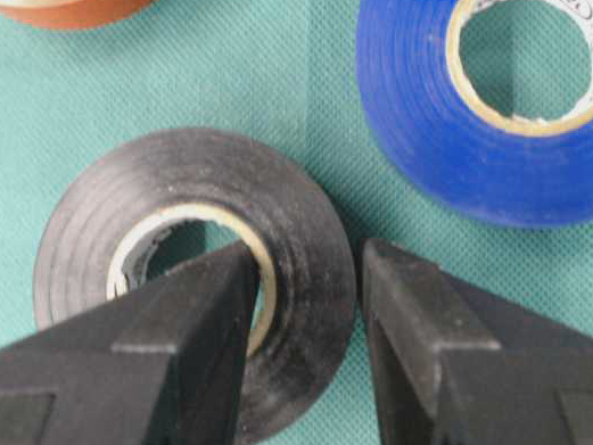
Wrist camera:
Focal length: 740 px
Looking through the camera, the blue tape at pixel (x=418, y=118) is about 15 centimetres away.
In the comparison between the surface at (x=93, y=398) and the surface at (x=359, y=76), the closer to the camera is the surface at (x=93, y=398).
In camera coordinates, the black tape at pixel (x=89, y=230) has a depth of 15 centimetres.
When the surface at (x=198, y=56) and the surface at (x=445, y=36) are compared by camera distance, the farther is the surface at (x=198, y=56).
Seen from the camera, the surface at (x=299, y=313) lies at a depth of 15 centimetres.
The surface at (x=97, y=258) is at a depth of 15 centimetres.
Along the camera's viewing axis, the surface at (x=277, y=249) is 15 centimetres out.
